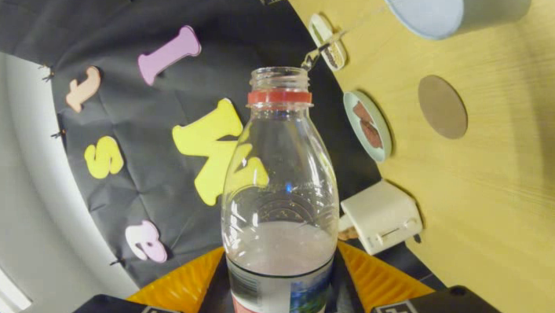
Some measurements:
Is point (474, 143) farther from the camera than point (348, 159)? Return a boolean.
false
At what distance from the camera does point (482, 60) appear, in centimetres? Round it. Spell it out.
nineteen centimetres
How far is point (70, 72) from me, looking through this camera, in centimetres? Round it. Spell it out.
ninety-nine centimetres
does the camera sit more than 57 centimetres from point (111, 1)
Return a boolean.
true
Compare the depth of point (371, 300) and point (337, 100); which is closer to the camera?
point (371, 300)
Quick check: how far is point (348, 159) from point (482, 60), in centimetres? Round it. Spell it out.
sixty-one centimetres
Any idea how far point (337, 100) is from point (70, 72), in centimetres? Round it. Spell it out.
one hundred thirty-seven centimetres
